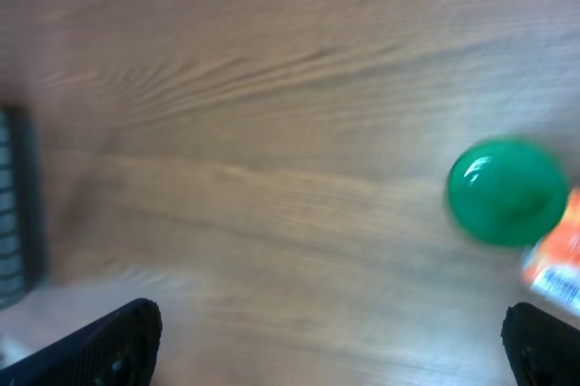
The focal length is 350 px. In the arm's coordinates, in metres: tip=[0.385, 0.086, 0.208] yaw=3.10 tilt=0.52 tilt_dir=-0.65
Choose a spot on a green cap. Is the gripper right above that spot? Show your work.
Green cap: pixel (507, 189)
Spot straight below the gripper: (453, 200)
Offset right in the picture: about 0.040 m
Offset up in the picture: about 0.022 m
Picture right, in the arm's axes = (cos(yaw), sin(yaw)) = (cos(3.10), sin(3.10)) = (-0.999, 0.042)
Picture up, in the arm's axes = (-sin(yaw), cos(yaw)) = (-0.042, -0.999)
Move = offset right * picture right + offset up * picture up = 0.040 * (-0.999, 0.042) + 0.022 * (-0.042, -0.999) = (-0.041, -0.020) m
New position = tip + move = (0.385, 0.086) + (-0.041, -0.020) = (0.344, 0.066) m
Distance to move = sqrt((-0.041)^2 + (-0.020)^2) = 0.046 m
Lined up (within 0.02 m)? 0.046 >= 0.02, so no
